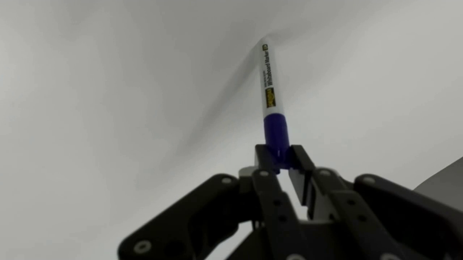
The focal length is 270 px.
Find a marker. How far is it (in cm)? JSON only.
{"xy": [275, 126], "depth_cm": 17.8}
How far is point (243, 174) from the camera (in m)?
0.138
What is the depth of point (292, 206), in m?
0.096
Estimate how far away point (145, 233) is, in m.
0.089
